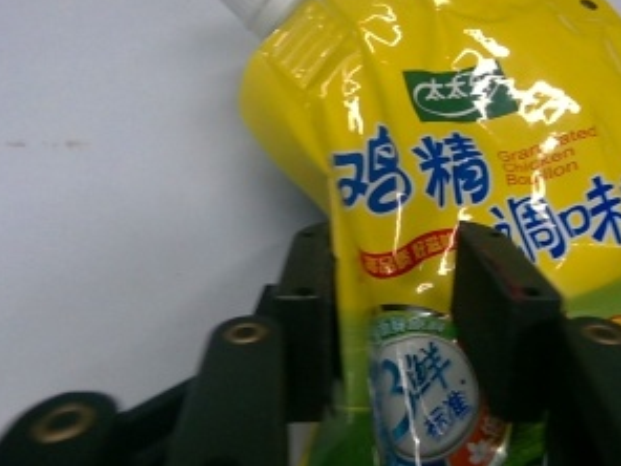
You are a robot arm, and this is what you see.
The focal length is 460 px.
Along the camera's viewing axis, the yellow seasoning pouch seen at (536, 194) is 9.3 cm out.
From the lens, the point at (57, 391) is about 10.3 cm away.
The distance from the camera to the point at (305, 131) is 9.5 cm.
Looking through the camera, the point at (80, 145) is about 12.9 cm away.
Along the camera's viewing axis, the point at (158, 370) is 10.5 cm out.
